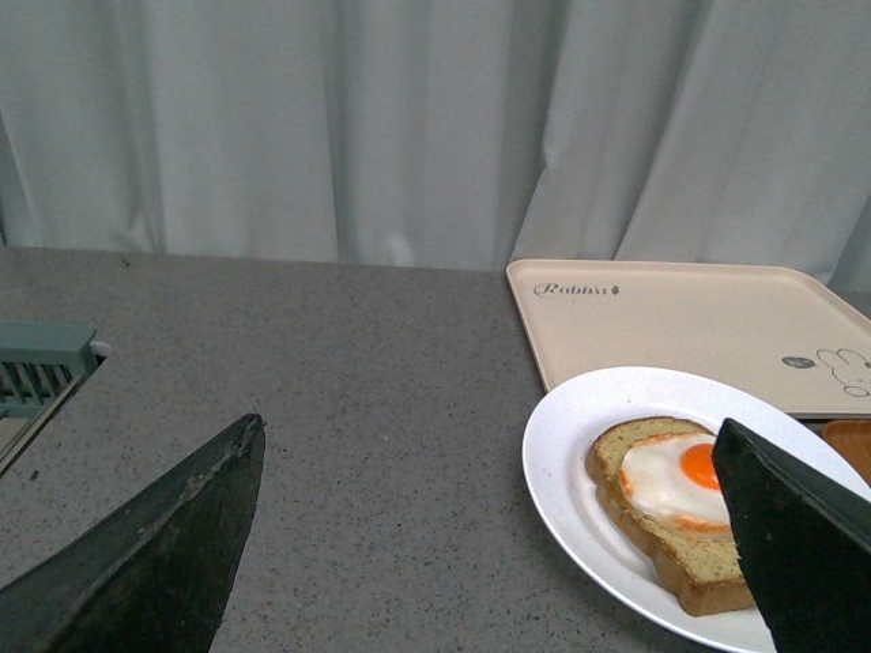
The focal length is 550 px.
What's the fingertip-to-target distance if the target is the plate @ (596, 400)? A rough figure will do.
I estimate 34 cm.
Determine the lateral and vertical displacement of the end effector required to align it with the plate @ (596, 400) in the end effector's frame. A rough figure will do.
Go 12 cm right and 19 cm down.
